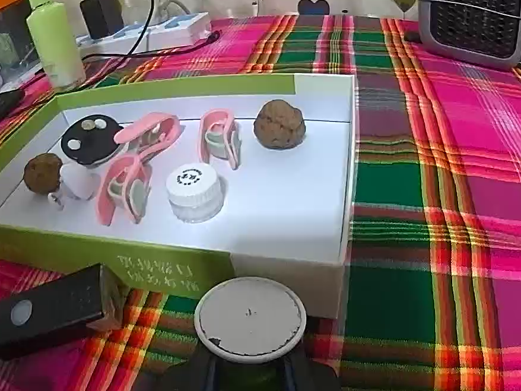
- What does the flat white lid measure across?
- 3.5 centimeters
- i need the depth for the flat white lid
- 11.0 centimeters
